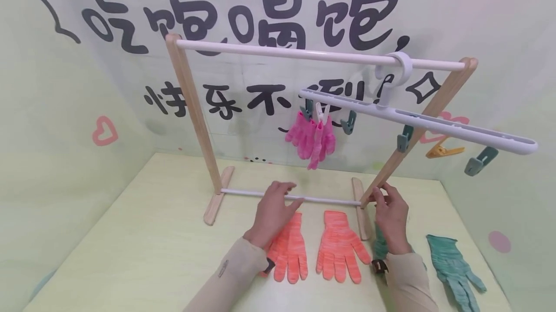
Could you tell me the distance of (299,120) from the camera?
0.533 m

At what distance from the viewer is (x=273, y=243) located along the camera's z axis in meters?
0.523

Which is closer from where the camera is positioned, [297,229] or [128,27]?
[128,27]

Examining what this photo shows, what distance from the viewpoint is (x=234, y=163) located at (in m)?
0.730

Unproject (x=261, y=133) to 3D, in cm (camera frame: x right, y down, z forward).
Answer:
(-7.3, -6.9, 61.8)

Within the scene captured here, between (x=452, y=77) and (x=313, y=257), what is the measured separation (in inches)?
19.15

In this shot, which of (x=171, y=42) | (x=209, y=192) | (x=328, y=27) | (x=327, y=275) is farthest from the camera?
(x=209, y=192)

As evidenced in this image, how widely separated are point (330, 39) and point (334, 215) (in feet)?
1.580

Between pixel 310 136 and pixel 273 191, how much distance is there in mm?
174

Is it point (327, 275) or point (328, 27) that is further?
point (327, 275)

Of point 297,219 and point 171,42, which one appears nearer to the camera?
point 171,42

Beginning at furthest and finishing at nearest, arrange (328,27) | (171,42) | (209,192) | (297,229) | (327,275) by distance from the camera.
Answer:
1. (209,192)
2. (297,229)
3. (327,275)
4. (328,27)
5. (171,42)

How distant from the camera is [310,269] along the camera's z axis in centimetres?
48.5

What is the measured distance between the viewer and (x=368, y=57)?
0.304 m

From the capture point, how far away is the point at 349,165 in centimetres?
72.1

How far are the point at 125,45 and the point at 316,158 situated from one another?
50.5cm

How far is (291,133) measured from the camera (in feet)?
1.955

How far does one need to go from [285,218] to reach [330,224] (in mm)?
191

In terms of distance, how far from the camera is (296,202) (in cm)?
47.9

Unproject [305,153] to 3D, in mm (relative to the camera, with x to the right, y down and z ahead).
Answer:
(54, -2, 574)

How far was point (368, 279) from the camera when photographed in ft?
1.558

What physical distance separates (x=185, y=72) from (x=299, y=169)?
0.494m

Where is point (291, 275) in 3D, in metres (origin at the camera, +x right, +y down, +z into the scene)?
(0.012, 0.302, 0.468)
